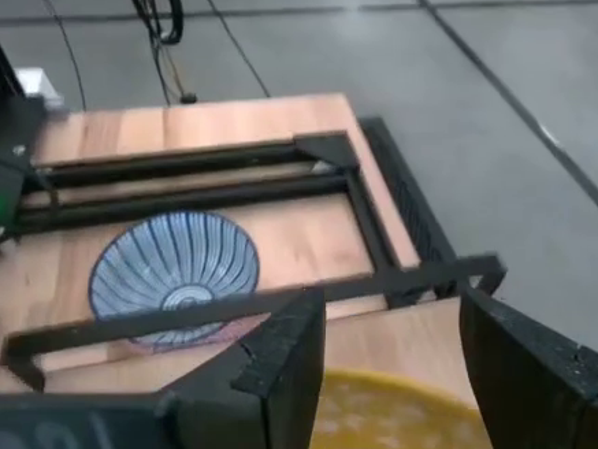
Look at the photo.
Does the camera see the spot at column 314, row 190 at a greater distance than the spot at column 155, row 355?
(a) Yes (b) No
a
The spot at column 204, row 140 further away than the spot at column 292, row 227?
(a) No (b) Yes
b
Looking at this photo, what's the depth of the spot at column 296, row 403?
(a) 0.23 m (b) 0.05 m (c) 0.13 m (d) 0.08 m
d
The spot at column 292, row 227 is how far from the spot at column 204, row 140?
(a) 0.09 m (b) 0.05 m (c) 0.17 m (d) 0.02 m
c
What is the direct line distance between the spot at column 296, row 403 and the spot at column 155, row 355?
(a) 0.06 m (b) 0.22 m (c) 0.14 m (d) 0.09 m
c
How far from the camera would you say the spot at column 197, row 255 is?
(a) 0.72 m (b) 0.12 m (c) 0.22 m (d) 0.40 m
d
